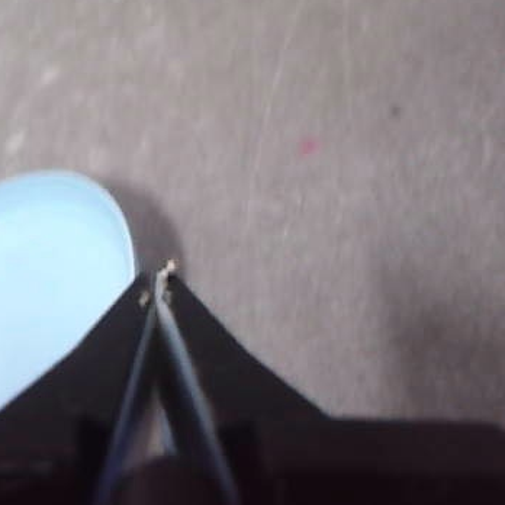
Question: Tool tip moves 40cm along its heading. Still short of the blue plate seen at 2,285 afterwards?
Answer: No

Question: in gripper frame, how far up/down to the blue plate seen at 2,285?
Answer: Down: 10.5cm

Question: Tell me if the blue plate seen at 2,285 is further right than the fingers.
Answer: No

